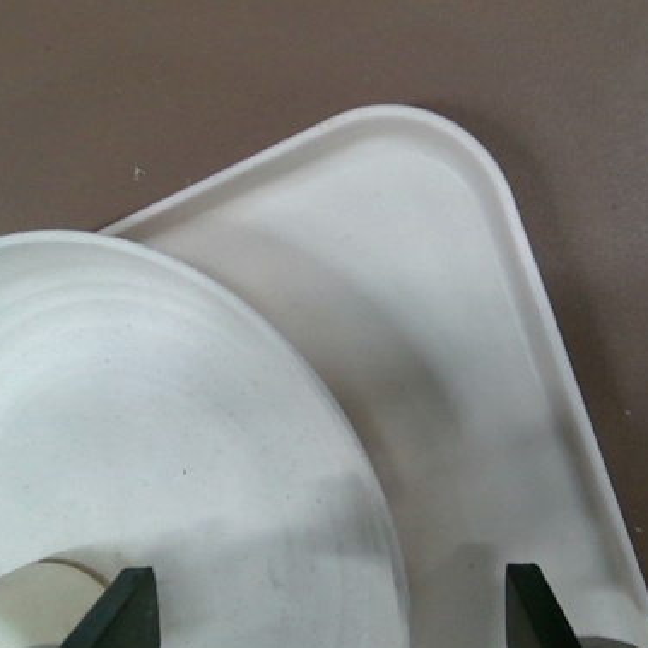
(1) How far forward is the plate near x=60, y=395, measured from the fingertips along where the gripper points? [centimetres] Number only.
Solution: 5.4
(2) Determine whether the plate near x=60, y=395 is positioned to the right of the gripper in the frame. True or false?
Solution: false
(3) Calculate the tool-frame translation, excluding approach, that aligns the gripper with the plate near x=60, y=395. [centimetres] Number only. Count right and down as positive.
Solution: (-9.0, -3.7)
